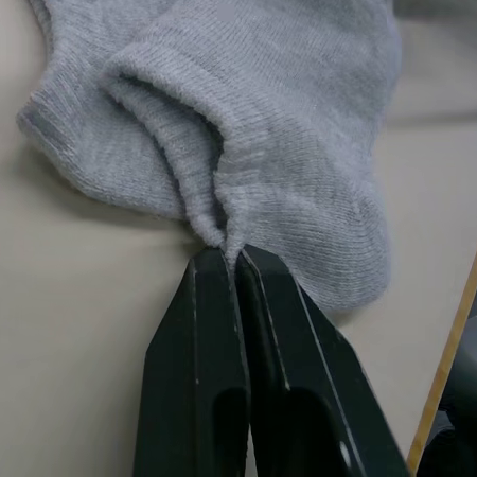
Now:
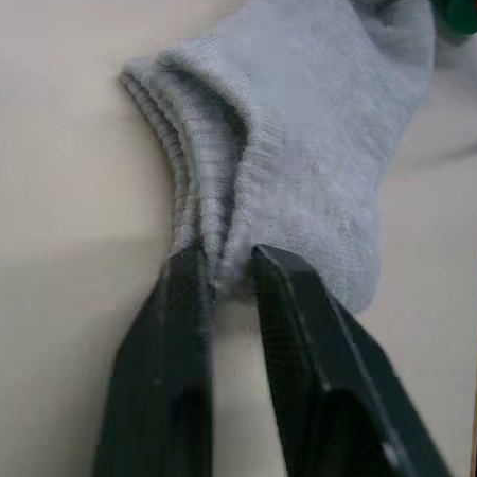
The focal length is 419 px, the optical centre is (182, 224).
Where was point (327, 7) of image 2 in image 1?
out of view
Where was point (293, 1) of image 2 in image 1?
out of view
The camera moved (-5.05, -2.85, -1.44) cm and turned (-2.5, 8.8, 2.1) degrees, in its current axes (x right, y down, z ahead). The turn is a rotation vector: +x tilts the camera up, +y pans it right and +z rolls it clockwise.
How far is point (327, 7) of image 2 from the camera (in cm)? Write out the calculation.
Match in image 1: out of view, so can't triangulate
Depth: about 17.9 cm
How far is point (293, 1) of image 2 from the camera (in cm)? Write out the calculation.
Match in image 1: out of view, so can't triangulate
Depth: about 16.7 cm
